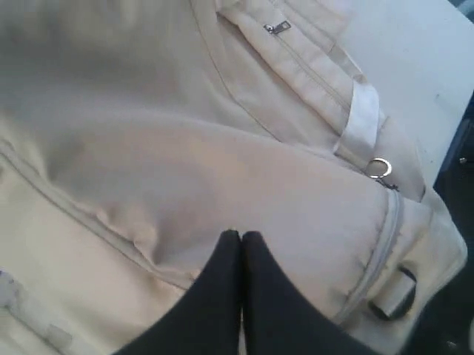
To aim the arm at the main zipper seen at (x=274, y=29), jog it 0.042 metres to the right and 0.066 metres up.
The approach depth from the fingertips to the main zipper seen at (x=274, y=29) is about 0.340 metres.
